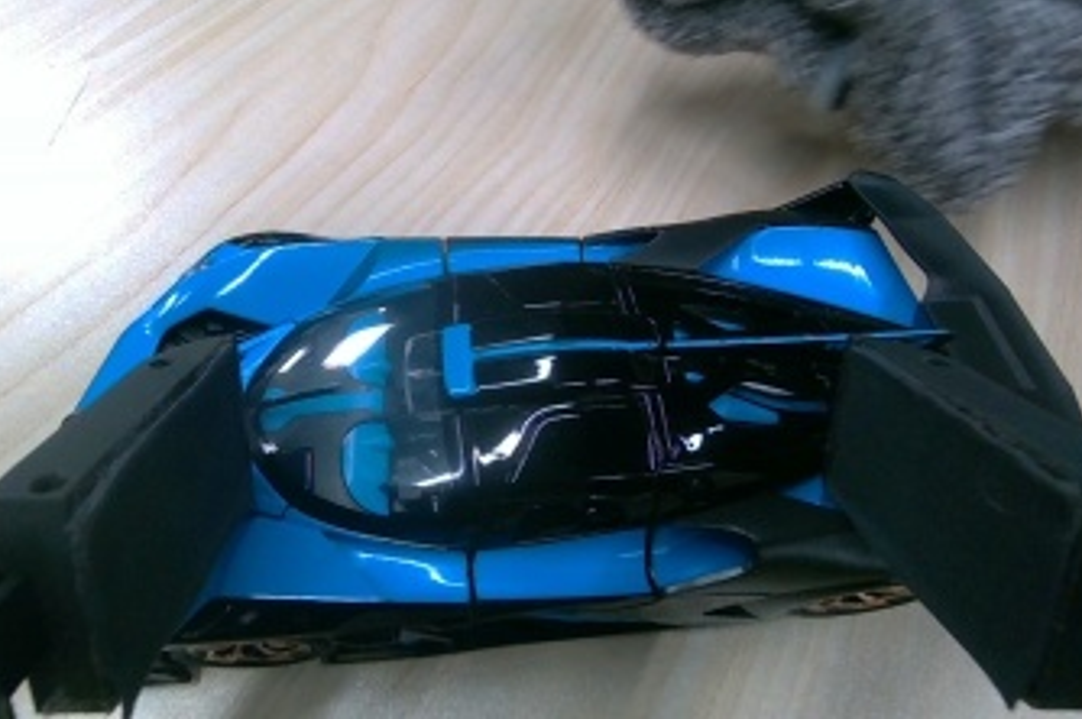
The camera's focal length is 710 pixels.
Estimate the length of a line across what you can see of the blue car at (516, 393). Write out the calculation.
Physical size ≈ 6.5 cm
Opposite edges: (505, 239), (534, 636)
Apparent size = √((534 - 505)² + (636 - 239)²) = 398 px
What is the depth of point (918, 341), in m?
0.11
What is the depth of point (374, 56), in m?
0.19
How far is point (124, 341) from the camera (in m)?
0.10
